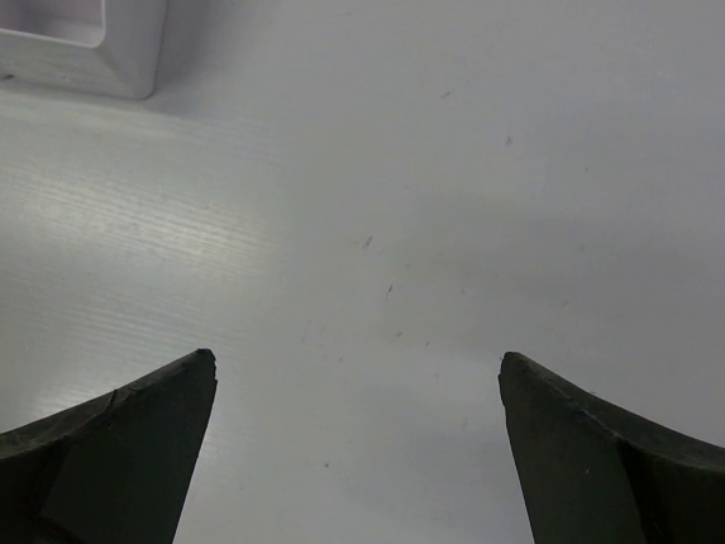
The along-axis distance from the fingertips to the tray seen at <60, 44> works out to 7.6 in.
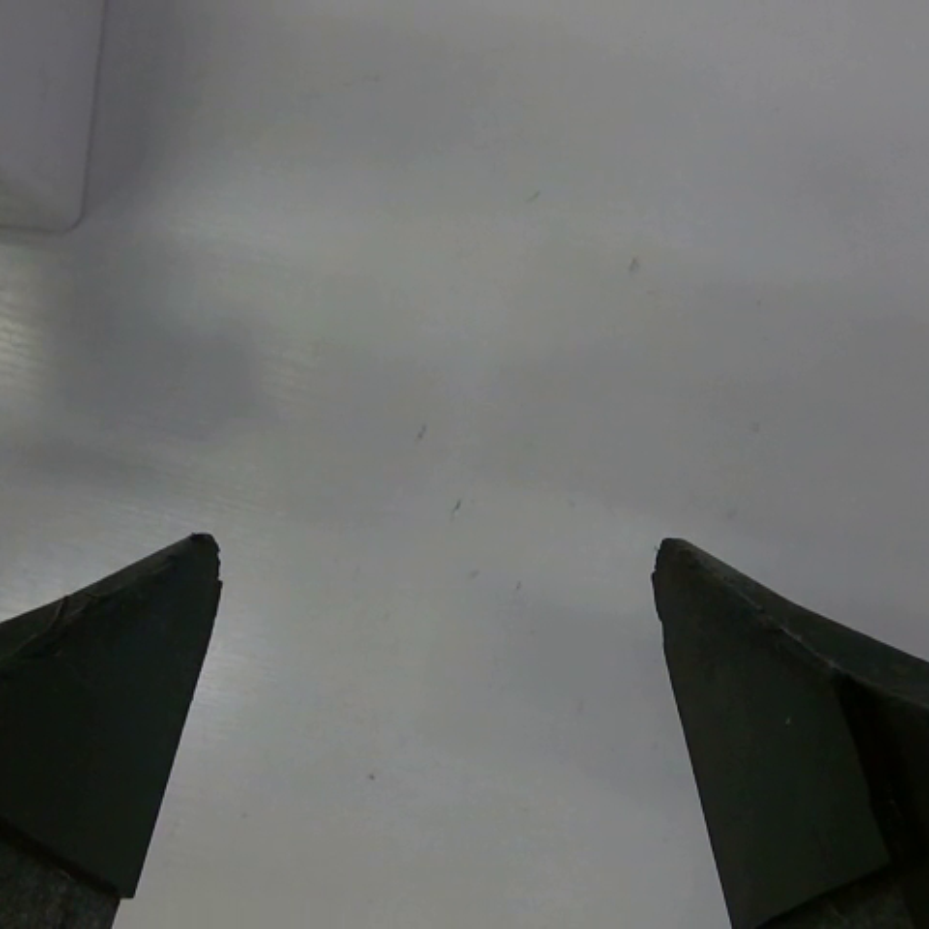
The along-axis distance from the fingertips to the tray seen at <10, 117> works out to 7.2 in.
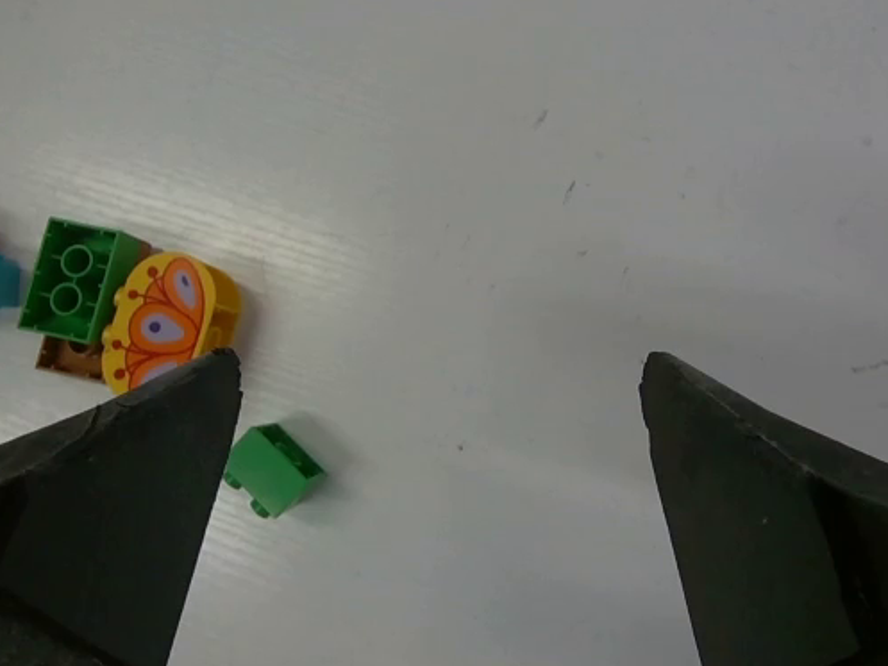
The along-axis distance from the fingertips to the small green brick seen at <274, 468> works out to 1.4 in.
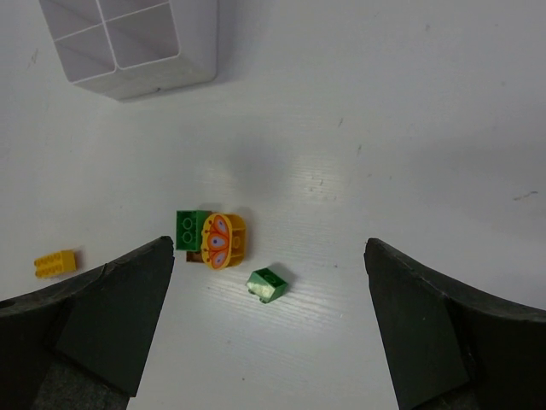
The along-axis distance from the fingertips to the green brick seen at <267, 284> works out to 3.0 in.
